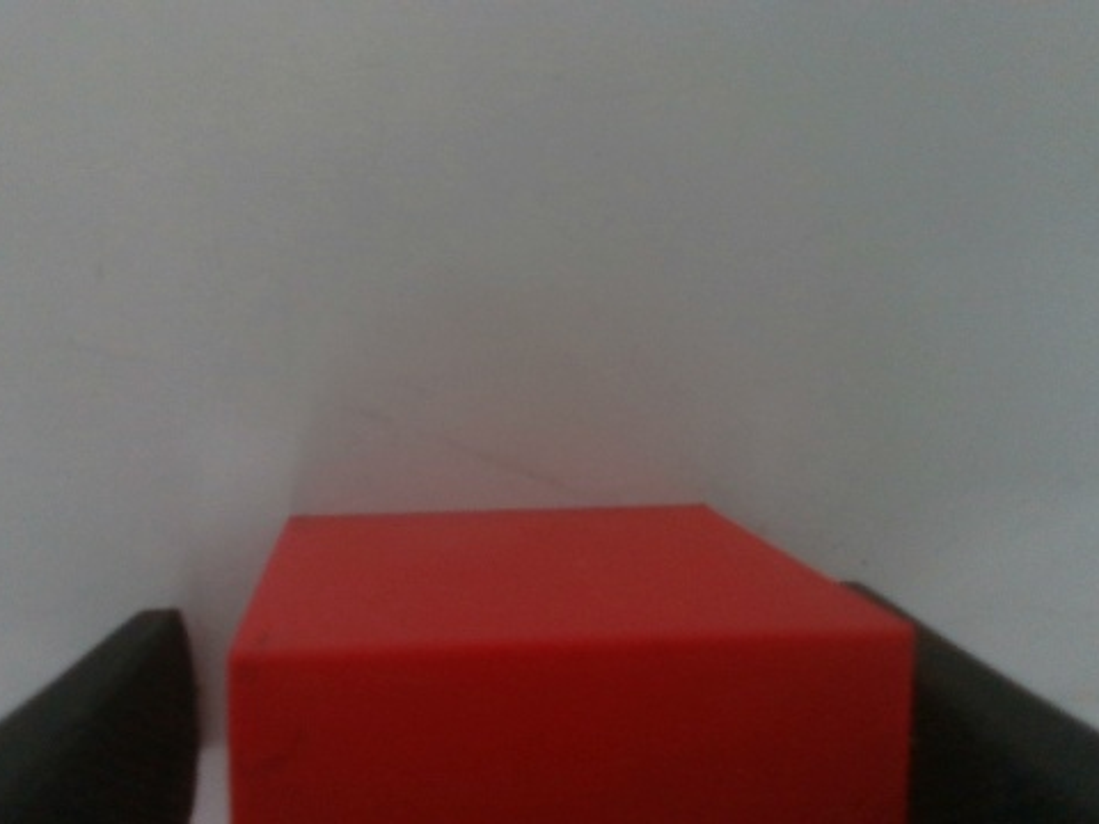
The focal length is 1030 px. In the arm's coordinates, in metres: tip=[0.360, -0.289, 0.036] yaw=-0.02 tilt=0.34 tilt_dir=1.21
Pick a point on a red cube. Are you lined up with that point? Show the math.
Red cube: at (566, 664)
Going straight down, the gripper lands at: (524, 666)
Gap right in the picture ≈ -0.001 m
Gap up in the picture ≈ 0.010 m
Picture right, in the arm's axes = (cos(yaw), sin(yaw)) = (cos(-0.02), sin(-0.02)) = (1.000, -0.020)
Picture up, in the arm's axes = (-sin(yaw), cos(yaw)) = (0.020, 1.000)
Move = gap right * picture right + gap up * picture up = -0.001 * (1.000, -0.020) + 0.010 * (0.020, 1.000) = (-0.001, 0.010) m
Target = tip + move = (0.360, -0.289) + (-0.001, 0.010) = (0.359, -0.279) m
Length of the move = sqrt((-0.001)^2 + 0.010^2) = 0.010 m
Lined up (within 0.02 m)? 0.010 < 0.02, so yes
